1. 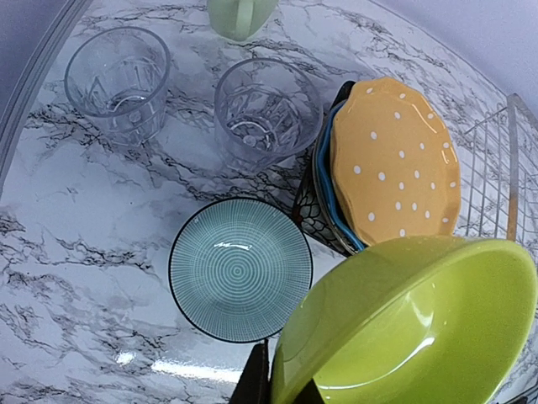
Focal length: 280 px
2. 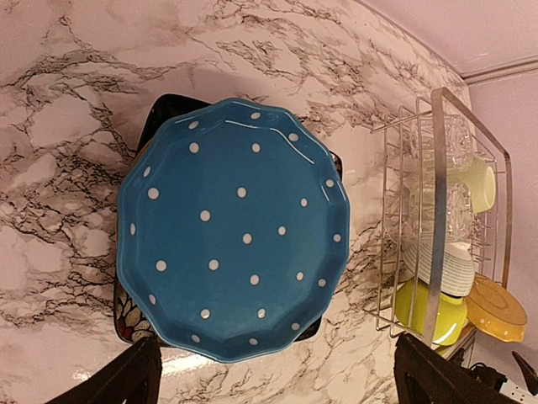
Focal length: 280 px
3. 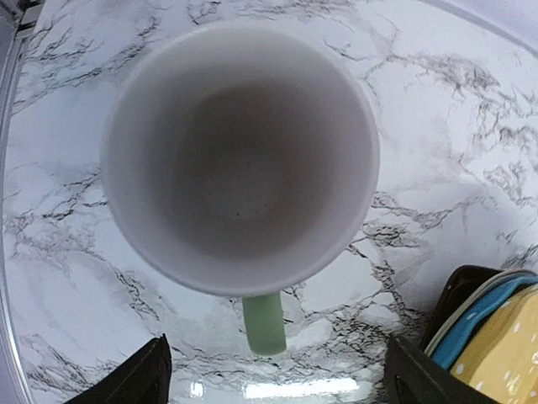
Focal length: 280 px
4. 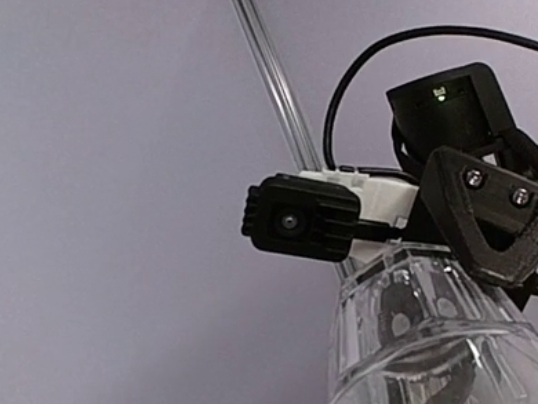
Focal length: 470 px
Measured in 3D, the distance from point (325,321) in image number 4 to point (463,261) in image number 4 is 73 cm.
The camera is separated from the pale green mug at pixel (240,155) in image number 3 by 16 cm.
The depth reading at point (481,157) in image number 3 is 20 cm.
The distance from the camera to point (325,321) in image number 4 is 86 cm.
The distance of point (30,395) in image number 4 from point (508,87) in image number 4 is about 78 cm.
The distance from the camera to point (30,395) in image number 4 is 48 cm.
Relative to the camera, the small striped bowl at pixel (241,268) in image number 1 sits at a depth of 25 cm.
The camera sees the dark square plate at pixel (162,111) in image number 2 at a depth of 19 cm.
